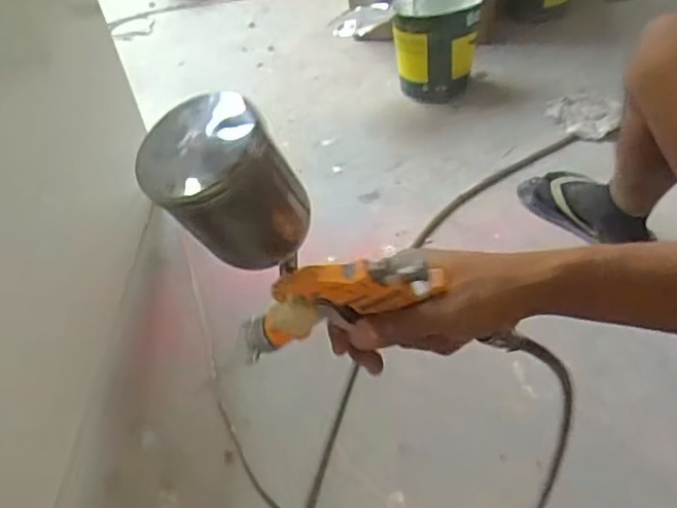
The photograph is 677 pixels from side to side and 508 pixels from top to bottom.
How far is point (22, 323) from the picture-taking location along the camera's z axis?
100.3cm

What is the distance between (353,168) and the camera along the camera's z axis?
124.8cm

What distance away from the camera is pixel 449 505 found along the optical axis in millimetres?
769

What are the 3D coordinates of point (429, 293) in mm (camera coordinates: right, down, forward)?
(60, 26, 405)

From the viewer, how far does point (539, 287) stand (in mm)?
421

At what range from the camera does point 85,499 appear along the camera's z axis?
2.560 ft

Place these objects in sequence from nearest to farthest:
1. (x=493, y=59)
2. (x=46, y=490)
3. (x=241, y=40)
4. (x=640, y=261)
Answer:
(x=640, y=261) < (x=46, y=490) < (x=493, y=59) < (x=241, y=40)

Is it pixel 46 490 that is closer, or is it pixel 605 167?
pixel 46 490

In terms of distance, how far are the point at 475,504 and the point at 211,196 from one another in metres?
0.590

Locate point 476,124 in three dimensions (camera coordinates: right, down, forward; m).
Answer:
(0.300, -0.280, 1.328)

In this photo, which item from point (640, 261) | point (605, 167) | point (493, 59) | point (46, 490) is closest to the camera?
point (640, 261)

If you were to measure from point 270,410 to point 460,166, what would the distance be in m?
0.631

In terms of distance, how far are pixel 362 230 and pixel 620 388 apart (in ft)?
1.588

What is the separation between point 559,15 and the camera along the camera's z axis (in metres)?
1.652

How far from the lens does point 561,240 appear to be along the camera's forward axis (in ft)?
3.488

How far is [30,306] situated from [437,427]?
67.4 cm

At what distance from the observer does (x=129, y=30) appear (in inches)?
75.22

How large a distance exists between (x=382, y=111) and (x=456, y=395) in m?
0.795

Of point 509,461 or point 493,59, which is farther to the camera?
point 493,59

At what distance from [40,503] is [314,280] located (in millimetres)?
574

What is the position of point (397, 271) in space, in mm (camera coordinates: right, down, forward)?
(38, 11, 393)

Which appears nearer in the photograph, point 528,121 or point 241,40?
point 528,121

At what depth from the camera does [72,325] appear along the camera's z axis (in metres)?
1.061
